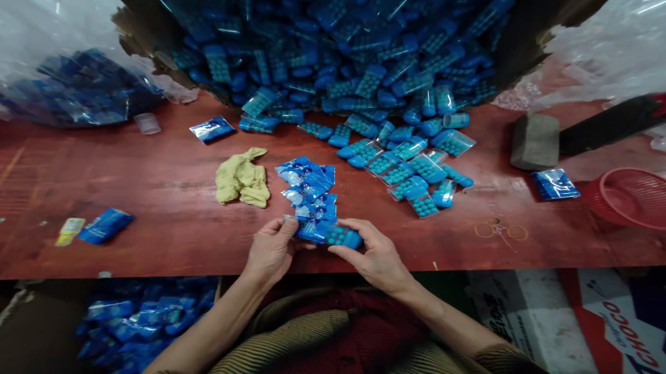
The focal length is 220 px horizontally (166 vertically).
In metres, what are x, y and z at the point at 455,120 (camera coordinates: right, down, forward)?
(0.240, -0.172, 0.443)

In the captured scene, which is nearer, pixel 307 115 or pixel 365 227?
pixel 365 227

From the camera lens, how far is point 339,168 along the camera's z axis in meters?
0.42

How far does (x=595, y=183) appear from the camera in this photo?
413mm

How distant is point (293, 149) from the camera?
17.01 inches

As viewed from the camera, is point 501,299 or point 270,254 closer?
point 270,254

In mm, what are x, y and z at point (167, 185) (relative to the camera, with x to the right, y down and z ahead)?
(-302, -4, 396)

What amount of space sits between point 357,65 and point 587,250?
1.954ft

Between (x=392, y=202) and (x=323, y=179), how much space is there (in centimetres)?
13.4

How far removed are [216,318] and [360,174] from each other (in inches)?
13.35

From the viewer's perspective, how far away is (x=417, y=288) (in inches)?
9.75

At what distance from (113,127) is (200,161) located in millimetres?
219

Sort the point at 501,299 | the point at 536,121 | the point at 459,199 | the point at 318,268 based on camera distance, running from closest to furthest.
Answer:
the point at 318,268 → the point at 459,199 → the point at 536,121 → the point at 501,299

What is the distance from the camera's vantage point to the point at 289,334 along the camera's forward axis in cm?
24.0

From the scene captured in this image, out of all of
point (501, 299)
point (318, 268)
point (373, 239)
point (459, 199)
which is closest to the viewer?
point (373, 239)

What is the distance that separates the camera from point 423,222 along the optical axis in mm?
375

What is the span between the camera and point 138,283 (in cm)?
48.0

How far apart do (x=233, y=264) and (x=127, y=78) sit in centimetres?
49.5

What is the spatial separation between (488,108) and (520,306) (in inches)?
32.60

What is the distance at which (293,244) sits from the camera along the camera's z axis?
0.31 metres

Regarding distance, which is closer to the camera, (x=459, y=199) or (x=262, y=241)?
(x=262, y=241)

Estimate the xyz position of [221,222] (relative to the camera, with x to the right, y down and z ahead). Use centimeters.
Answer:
(-18.7, 7.9, 36.1)

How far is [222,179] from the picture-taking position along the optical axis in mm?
375
